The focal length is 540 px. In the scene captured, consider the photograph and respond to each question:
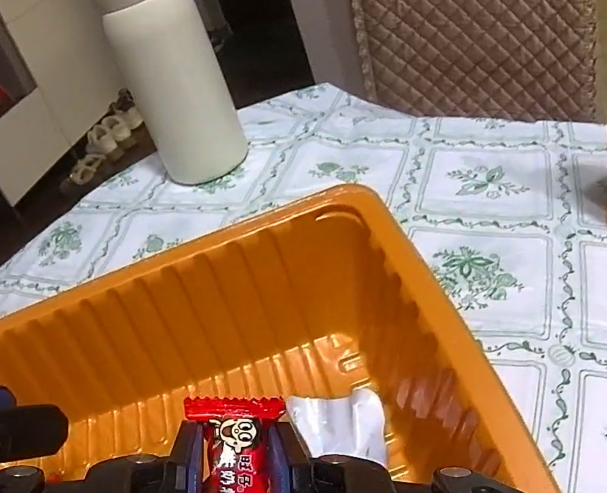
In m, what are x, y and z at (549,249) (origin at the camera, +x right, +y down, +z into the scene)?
(0.135, -0.001, 0.279)

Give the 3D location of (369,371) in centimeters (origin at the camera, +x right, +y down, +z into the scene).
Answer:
(3.1, 5.7, 24.7)

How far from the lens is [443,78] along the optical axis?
0.94m

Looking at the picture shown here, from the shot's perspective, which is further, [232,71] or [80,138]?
[232,71]

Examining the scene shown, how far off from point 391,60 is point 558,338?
0.81 meters

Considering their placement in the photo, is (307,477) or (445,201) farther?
(445,201)

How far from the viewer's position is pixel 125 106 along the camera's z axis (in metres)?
2.31

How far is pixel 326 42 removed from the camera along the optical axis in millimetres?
1227

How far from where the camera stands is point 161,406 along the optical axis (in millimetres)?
261

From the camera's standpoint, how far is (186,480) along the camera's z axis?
92mm

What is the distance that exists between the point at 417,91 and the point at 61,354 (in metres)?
0.87

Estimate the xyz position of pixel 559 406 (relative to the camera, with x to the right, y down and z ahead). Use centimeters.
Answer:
(11.3, 6.5, 21.2)

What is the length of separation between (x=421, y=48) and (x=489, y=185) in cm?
67.5

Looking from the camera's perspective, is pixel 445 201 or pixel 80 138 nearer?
pixel 445 201

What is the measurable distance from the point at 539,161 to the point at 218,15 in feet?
9.65

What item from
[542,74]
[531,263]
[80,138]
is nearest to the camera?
[531,263]

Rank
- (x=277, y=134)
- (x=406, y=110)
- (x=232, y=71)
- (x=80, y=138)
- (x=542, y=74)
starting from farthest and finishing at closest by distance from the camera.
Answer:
(x=232, y=71) > (x=80, y=138) > (x=406, y=110) > (x=542, y=74) > (x=277, y=134)

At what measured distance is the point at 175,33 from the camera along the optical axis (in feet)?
1.12

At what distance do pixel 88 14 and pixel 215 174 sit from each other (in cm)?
216.4

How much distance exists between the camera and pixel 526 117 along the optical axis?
0.92m

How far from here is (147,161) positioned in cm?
46.1

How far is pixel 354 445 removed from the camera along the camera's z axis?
199 mm

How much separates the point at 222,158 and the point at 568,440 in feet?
0.99
